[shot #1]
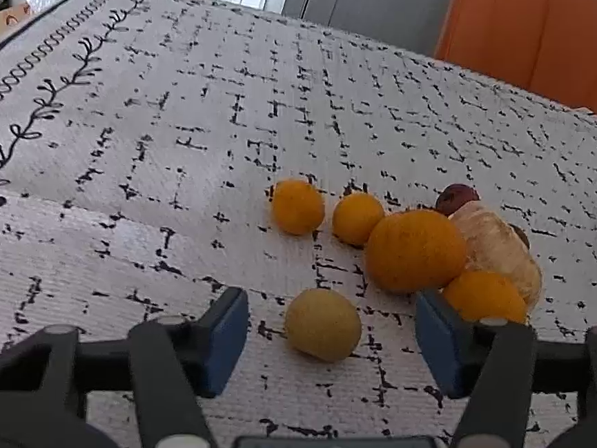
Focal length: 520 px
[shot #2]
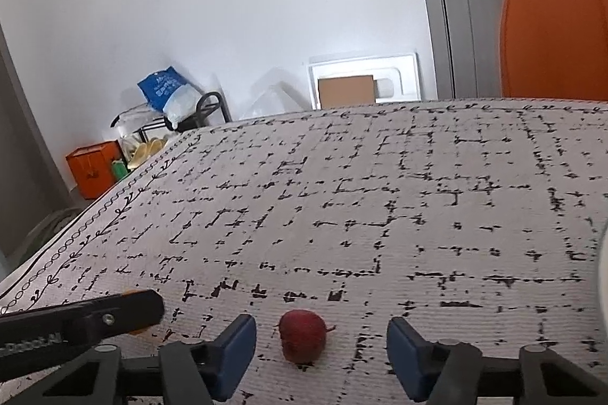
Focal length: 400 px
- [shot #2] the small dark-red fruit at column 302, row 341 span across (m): 0.023
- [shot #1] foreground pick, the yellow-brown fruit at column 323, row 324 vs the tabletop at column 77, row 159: yellow-brown fruit
